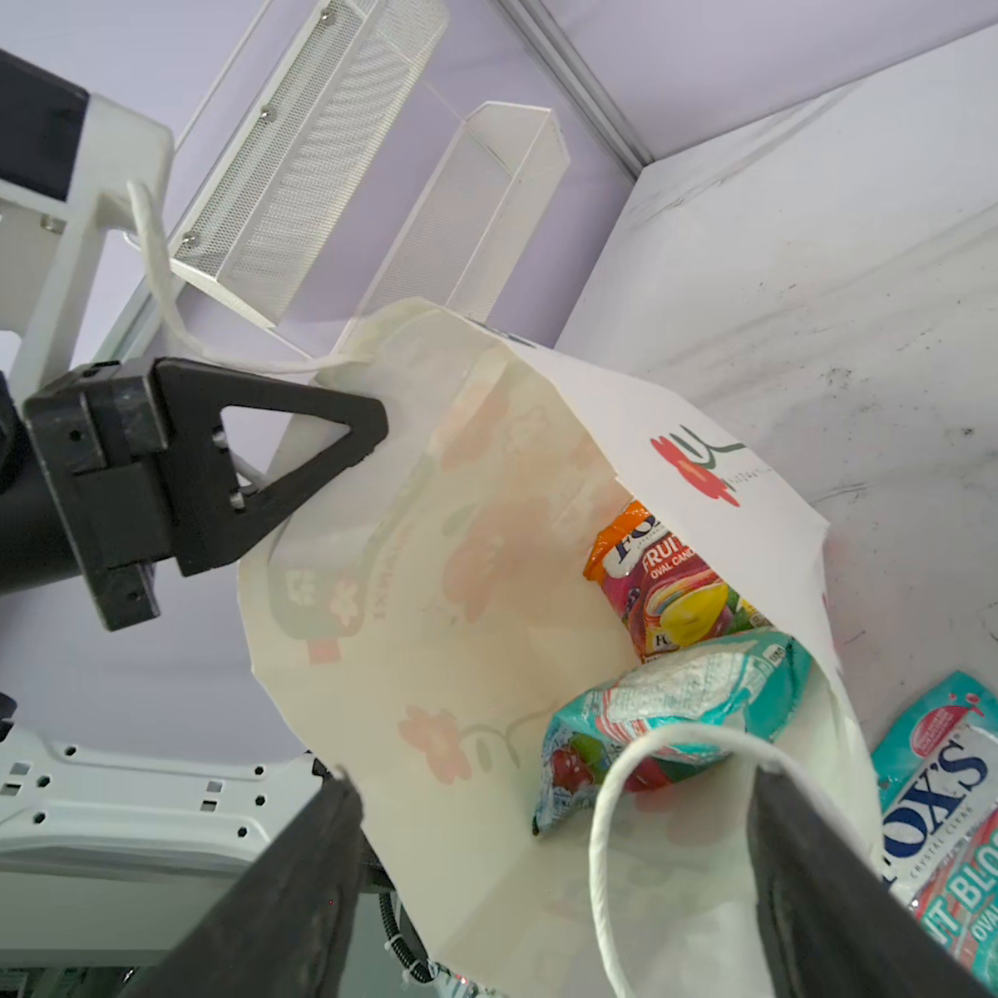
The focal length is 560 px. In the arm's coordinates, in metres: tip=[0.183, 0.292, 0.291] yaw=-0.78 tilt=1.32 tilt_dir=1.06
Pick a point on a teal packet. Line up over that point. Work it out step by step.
Teal packet: at (673, 699)
Spot straight below the gripper: (975, 920)
Offset right in the picture ≈ -0.050 m
Offset up in the picture ≈ 0.066 m
Picture right, in the arm's axes = (cos(yaw), sin(yaw)) = (cos(-0.78), sin(-0.78)) = (0.711, -0.703)
Picture up, in the arm's axes = (-sin(yaw), cos(yaw)) = (0.703, 0.711)
Move = offset right * picture right + offset up * picture up = -0.050 * (0.711, -0.703) + 0.066 * (0.703, 0.711) = (0.011, 0.082) m
Goal = tip + move = (0.183, 0.292) + (0.011, 0.082) = (0.194, 0.374) m
Distance to move = sqrt(0.011^2 + 0.082^2) = 0.083 m
Lined up before moving (within 0.02 m)? 0.083 >= 0.02, so no
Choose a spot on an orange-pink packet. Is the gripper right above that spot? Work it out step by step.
Orange-pink packet: at (664, 587)
Spot straight below the gripper: (975, 920)
Offset right in the picture ≈ -0.095 m
Offset up in the picture ≈ 0.173 m
Picture right, in the arm's axes = (cos(yaw), sin(yaw)) = (cos(-0.78), sin(-0.78)) = (0.711, -0.703)
Picture up, in the arm's axes = (-sin(yaw), cos(yaw)) = (0.703, 0.711)
Move = offset right * picture right + offset up * picture up = -0.095 * (0.711, -0.703) + 0.173 * (0.703, 0.711) = (0.054, 0.190) m
Goal = tip + move = (0.183, 0.292) + (0.054, 0.190) = (0.237, 0.482) m
Distance to move = sqrt(0.054^2 + 0.190^2) = 0.198 m
Lined up (within 0.02 m)? 0.198 >= 0.02, so no
